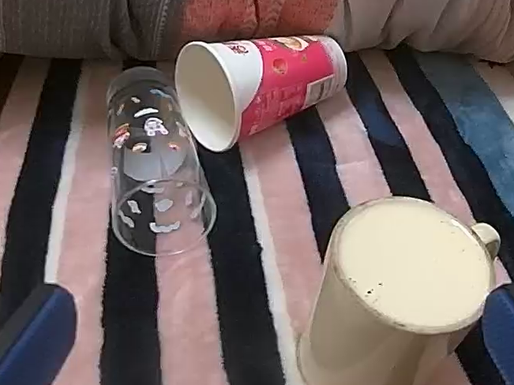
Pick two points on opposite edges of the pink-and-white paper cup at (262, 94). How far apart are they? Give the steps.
True size ~ 6.5 cm
Edge pixels: (259, 39), (264, 128)
Size in the image = sqrt((264 - 259)**2 + (128 - 39)**2) = 89 px
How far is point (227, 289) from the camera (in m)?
0.28
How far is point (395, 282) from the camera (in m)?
0.20
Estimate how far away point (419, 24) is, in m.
0.42
